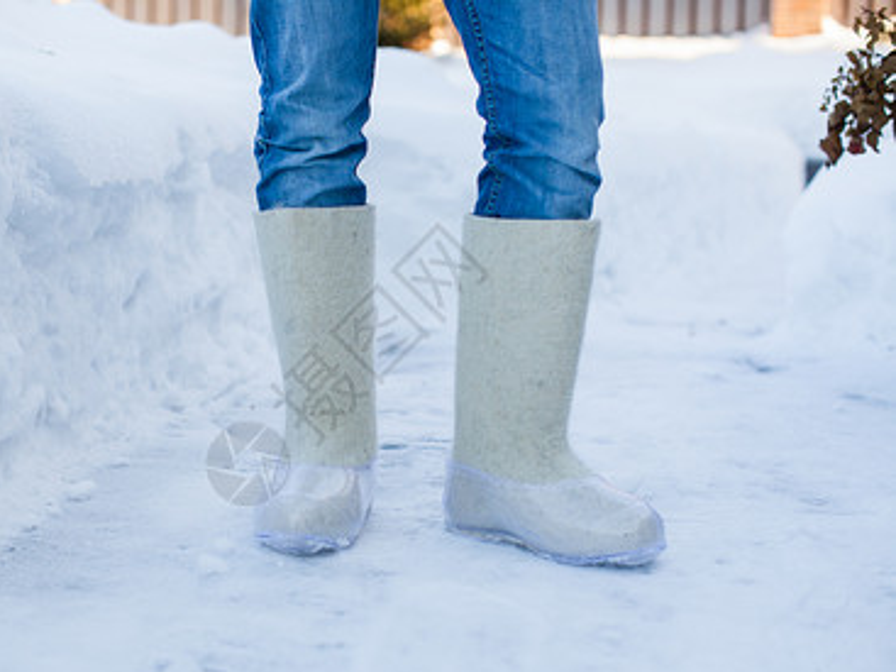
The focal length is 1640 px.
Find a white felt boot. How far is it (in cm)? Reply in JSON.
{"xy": [533, 401], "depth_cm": 170.2}
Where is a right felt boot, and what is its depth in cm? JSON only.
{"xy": [321, 375], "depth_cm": 175.0}
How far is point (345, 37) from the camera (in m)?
1.66
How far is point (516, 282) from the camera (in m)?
1.68
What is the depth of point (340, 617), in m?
1.54
